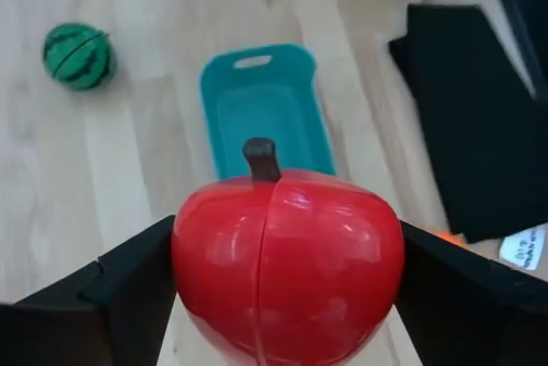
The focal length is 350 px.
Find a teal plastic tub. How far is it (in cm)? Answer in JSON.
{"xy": [257, 89], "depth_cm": 35.0}
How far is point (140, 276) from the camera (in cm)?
7.3
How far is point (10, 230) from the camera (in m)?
0.315
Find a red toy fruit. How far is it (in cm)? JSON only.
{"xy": [288, 239], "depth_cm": 7.0}
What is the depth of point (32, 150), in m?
0.330
